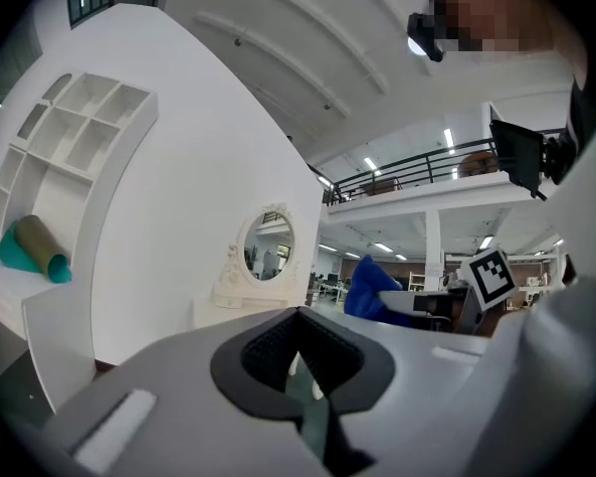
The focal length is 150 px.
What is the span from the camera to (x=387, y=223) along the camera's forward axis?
359.3cm

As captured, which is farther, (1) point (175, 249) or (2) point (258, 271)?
(2) point (258, 271)

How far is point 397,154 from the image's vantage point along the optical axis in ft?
12.379

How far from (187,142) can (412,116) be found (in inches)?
173.27

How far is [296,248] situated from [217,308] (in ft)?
2.623

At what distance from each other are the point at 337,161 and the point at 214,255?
195.42 inches

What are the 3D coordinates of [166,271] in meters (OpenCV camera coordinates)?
(-0.814, 0.208, 0.760)

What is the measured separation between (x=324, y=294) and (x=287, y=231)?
216.10 inches

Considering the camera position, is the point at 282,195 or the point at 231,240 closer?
the point at 231,240

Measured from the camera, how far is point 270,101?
11.218 feet

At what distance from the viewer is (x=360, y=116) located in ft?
10.965

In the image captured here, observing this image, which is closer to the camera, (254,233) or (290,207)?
(254,233)

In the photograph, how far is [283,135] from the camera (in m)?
1.347

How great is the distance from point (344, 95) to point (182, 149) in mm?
4342

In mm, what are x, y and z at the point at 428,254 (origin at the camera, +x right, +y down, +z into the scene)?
(2115, 266, 2022)

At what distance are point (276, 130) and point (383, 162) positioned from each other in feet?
14.523

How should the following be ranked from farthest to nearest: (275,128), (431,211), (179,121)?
(431,211)
(275,128)
(179,121)

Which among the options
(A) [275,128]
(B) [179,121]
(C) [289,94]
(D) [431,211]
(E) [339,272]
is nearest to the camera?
(B) [179,121]

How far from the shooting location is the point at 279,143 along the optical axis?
51.62 inches

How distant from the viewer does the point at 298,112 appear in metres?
3.738

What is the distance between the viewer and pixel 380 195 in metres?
2.869

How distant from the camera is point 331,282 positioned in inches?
232.10

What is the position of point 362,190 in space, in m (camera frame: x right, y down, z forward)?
(1.650, -1.219, 3.622)
